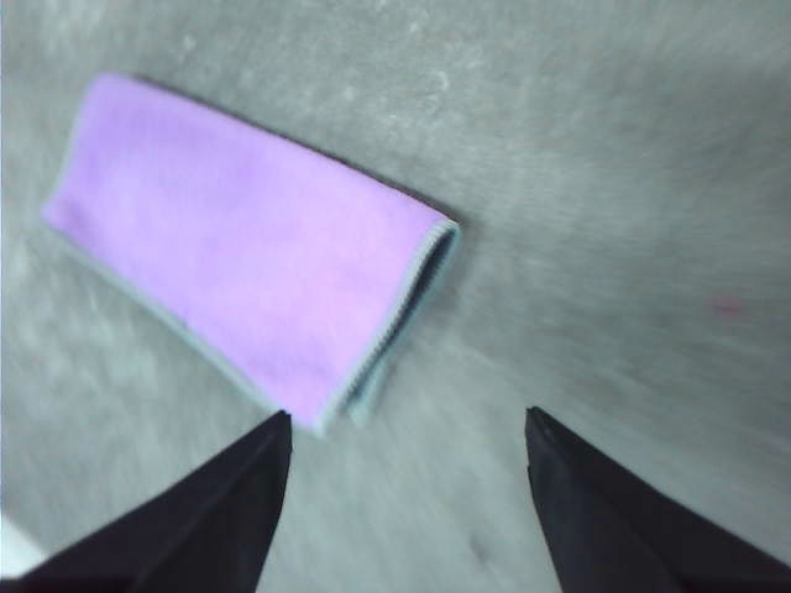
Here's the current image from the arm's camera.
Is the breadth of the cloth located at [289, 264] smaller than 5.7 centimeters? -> Nope
